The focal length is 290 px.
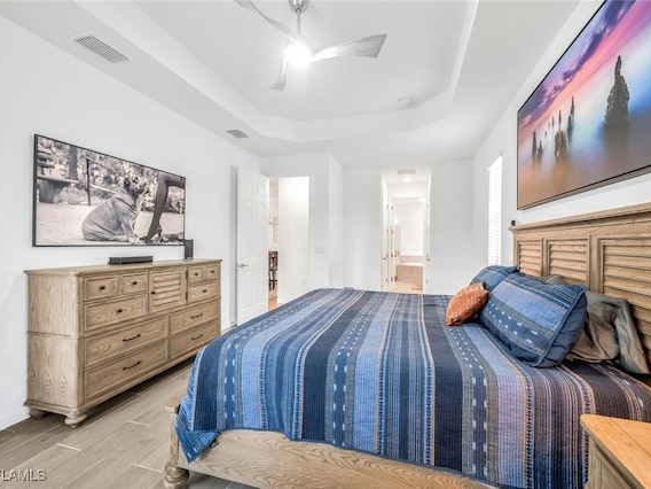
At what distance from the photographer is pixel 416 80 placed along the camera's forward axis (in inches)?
118

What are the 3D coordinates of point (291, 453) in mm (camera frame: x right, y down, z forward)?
(-150, 936, 1286)

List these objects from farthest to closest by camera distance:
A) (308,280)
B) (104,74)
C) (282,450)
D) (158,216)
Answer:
(308,280), (158,216), (104,74), (282,450)

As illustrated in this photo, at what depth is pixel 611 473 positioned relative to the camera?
680mm

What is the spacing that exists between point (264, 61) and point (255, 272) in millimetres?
2818

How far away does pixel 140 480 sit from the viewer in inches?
59.0

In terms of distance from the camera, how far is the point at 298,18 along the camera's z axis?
6.78ft

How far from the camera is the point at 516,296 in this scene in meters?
1.50

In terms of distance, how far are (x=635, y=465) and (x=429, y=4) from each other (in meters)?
2.61

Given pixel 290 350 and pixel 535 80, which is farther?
pixel 535 80

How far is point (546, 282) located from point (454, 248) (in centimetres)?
348

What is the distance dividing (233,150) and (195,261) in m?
1.96

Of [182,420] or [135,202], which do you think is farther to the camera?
[135,202]

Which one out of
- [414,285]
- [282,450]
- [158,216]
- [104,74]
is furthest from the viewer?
[414,285]

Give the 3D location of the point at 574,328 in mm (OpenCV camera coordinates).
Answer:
(1029, 347, 1151)

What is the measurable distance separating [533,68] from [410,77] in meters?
1.09

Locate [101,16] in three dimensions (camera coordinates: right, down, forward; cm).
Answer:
(-145, -148, 189)

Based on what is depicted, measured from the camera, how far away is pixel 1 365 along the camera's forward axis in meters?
1.89

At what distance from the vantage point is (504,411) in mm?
1043

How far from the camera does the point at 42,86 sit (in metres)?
2.08

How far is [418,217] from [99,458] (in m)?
9.42

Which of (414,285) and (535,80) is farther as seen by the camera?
(414,285)

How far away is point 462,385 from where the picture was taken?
109 centimetres
